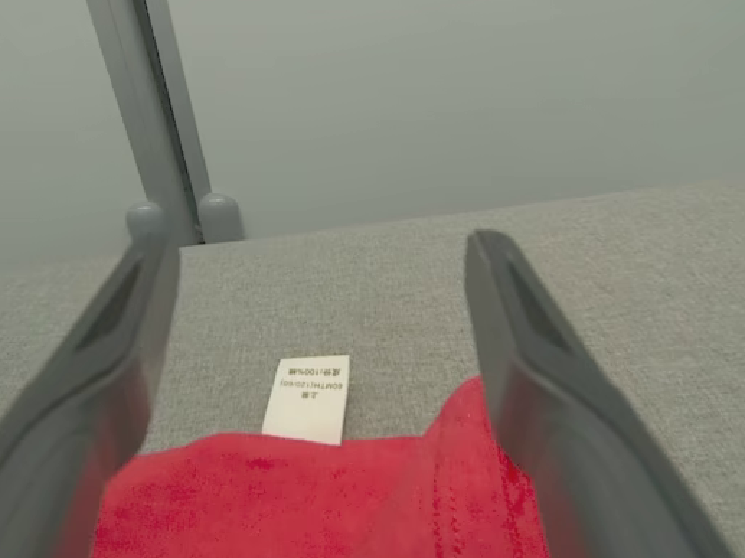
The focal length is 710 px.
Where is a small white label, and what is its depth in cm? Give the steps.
Pixel: (307, 398)
Endpoints: (301, 439), (313, 356)
Apparent size = sqrt((313 - 301)**2 + (439 - 356)**2) = 84 px
True size ~ 2.9 cm
Depth = focal length * true size / apparent size = 710 * 2.9 / 84 = 24.5 cm
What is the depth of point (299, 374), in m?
0.24
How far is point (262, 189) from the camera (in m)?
0.67
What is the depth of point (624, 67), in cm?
60.3
